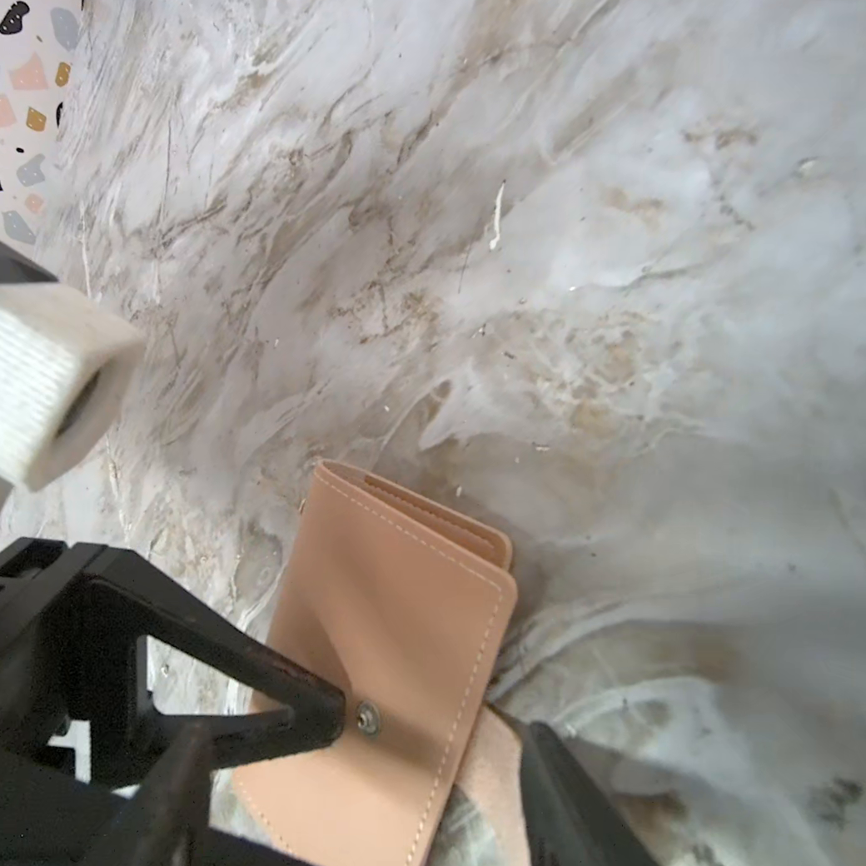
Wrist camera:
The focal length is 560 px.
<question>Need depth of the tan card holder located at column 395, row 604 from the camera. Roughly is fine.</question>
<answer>Approx. 157 mm.</answer>
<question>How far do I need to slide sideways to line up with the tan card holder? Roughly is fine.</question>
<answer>Right: 10 mm.</answer>
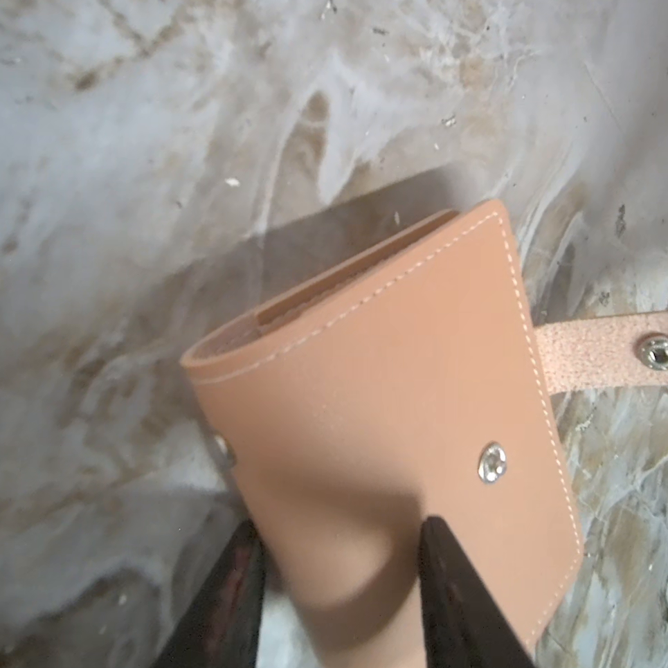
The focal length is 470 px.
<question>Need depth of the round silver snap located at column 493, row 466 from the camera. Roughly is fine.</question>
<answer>Approx. 109 mm.</answer>
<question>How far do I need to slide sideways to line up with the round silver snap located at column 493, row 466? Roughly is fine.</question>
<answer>Right: 37 mm.</answer>
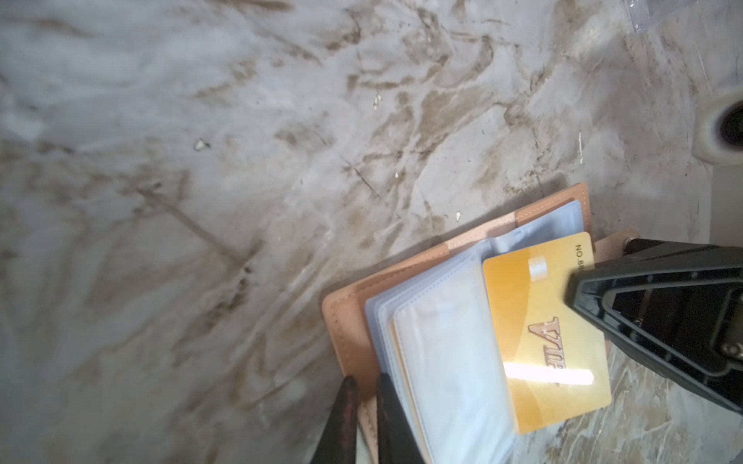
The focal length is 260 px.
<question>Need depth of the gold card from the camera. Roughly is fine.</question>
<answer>Approx. 127 mm.</answer>
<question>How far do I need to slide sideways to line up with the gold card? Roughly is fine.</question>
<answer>Right: 92 mm.</answer>
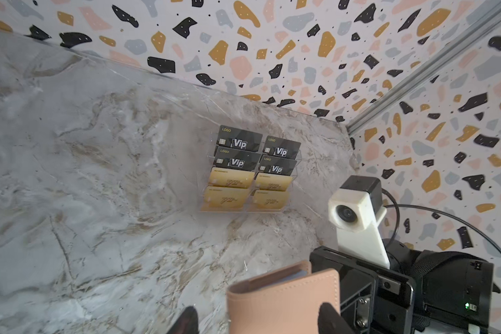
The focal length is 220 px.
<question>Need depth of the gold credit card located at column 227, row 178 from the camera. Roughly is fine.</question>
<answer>Approx. 413 mm.</answer>
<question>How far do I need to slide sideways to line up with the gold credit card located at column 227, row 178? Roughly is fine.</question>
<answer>Left: 51 mm.</answer>
